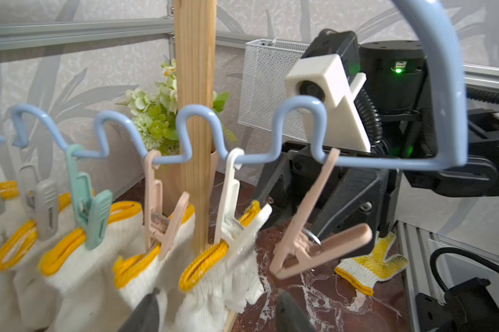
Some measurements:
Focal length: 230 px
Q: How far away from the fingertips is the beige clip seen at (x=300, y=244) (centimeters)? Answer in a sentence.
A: The beige clip seen at (x=300, y=244) is located 7.3 centimeters from the end effector's fingertips.
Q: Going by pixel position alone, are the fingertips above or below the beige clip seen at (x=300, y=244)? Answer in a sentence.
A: The fingertips appear below the beige clip seen at (x=300, y=244) in the picture.
